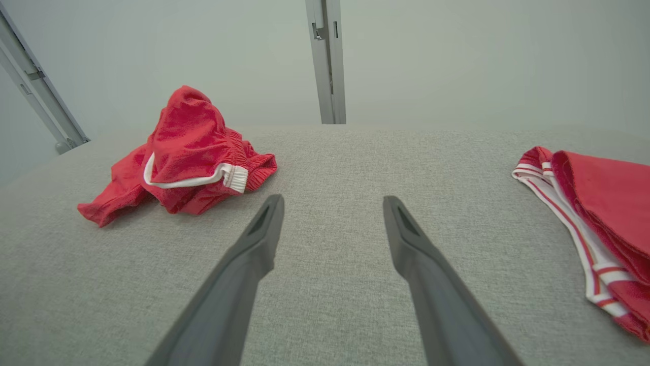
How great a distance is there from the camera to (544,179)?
0.808ft

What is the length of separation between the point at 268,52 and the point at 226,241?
594 millimetres

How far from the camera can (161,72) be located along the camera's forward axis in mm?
759

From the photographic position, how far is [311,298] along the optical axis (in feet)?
0.594

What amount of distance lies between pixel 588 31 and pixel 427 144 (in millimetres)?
538

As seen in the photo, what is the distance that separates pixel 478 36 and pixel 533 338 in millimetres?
629

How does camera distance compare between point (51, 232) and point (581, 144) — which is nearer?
point (51, 232)

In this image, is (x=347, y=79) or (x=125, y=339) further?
(x=347, y=79)

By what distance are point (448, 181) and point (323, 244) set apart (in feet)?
0.495

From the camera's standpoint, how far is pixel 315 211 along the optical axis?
24.6 centimetres

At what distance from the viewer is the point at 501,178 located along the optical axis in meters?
0.262

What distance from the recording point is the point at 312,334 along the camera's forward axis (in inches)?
6.45

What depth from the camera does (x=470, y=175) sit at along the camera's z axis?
0.882ft

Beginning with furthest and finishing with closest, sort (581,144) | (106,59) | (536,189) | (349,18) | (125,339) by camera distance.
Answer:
(106,59), (349,18), (581,144), (536,189), (125,339)

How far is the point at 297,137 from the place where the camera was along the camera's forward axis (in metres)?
0.394

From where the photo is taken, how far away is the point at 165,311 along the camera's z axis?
0.186m

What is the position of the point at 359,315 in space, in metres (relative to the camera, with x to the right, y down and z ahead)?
(0.024, 0.090, 0.169)

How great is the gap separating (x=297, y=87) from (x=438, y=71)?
36.8cm

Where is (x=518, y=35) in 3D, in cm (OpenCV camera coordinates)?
(43.1, -32.6, 53.6)

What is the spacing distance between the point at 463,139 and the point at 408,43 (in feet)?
1.213

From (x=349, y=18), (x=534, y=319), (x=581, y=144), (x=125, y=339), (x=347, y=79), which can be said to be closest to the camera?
(x=534, y=319)

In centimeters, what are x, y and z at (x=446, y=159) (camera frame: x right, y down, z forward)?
(14.5, -2.7, 29.8)

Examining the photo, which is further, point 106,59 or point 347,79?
point 106,59
